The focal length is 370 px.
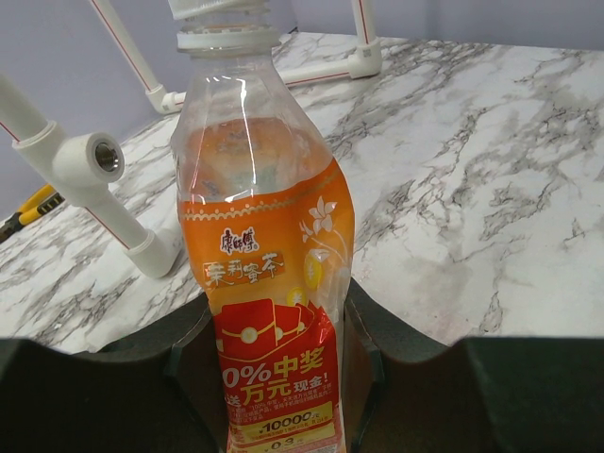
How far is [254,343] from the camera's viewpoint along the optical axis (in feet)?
0.332

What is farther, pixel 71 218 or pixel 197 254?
pixel 71 218

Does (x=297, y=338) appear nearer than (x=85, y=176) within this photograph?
Yes

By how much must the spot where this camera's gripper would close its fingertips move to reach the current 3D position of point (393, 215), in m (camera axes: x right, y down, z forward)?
(0.091, -0.034, 0.206)

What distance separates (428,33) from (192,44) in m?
0.652

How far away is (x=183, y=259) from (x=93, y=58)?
1.361ft

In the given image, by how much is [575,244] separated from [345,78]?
16.06 inches

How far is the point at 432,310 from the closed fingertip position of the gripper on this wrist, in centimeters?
17.1

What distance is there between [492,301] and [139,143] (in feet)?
1.920

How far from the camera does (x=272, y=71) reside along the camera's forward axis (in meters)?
0.112

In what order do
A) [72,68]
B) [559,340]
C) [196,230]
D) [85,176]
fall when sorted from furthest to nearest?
[72,68]
[85,176]
[196,230]
[559,340]

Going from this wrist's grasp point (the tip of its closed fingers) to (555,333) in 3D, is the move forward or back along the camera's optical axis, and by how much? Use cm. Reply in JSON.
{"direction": "forward", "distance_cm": 9.4}

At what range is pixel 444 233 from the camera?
0.323 metres

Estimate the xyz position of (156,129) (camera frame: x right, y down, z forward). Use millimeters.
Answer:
(-261, -178, 645)

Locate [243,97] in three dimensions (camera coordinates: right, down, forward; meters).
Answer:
(-0.017, -0.038, 0.104)

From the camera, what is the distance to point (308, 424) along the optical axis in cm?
11.0

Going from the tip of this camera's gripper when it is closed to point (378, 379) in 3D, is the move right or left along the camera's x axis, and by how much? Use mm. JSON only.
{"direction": "right", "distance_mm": 18}

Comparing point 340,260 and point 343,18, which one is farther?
point 343,18

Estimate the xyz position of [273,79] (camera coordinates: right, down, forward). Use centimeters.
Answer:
(-1.0, -4.5, 11.1)

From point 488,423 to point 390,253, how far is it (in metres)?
0.300

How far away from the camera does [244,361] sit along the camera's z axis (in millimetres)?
101

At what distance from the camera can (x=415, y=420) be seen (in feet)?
0.166

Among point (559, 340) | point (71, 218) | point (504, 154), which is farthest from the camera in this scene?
point (71, 218)

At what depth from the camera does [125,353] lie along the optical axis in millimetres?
69

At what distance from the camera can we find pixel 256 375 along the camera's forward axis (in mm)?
103

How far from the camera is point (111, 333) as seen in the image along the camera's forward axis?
35.2 centimetres

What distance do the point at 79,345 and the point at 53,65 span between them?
44.3cm
